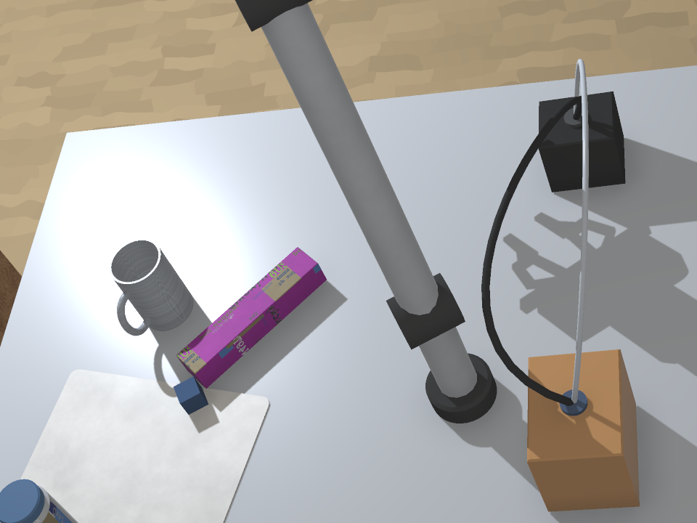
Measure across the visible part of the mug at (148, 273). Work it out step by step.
Real size ~ 12.5 cm
Endpoints: (142, 238), (159, 330)
Apparent size = sqrt((159 - 142)**2 + (330 - 238)**2) = 94 px
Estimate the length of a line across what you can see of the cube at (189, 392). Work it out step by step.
Real size ~ 3.8 cm
Endpoints: (183, 381), (198, 409)
Apparent size = sqrt((198 - 183)**2 + (409 - 381)**2) = 32 px
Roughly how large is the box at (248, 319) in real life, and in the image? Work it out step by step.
Real size ~ 21.0 cm
Endpoints: (189, 373), (314, 261)
Apparent size = sqrt((314 - 189)**2 + (373 - 261)**2) = 168 px
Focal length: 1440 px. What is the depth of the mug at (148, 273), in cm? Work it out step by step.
Distance from the camera = focal length * real size / apparent size = 1440 * 12.5 / 94 = 191.5 cm
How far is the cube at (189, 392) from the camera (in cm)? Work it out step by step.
Distance from the camera = focal length * real size / apparent size = 1440 * 3.8 / 32 = 171.0 cm
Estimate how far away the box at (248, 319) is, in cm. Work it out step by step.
Distance from the camera = focal length * real size / apparent size = 1440 * 21.0 / 168 = 180.0 cm
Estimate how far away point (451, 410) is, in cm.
164.0
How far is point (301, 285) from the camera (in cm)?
181.7
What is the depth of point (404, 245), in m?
1.448
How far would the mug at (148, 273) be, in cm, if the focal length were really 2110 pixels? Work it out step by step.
Distance from the camera = focal length * real size / apparent size = 2110 * 12.5 / 94 = 280.6 cm
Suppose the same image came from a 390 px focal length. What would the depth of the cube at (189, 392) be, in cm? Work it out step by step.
Distance from the camera = focal length * real size / apparent size = 390 * 3.8 / 32 = 46.3 cm
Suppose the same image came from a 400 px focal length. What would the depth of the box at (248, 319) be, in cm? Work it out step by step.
Distance from the camera = focal length * real size / apparent size = 400 * 21.0 / 168 = 50.0 cm
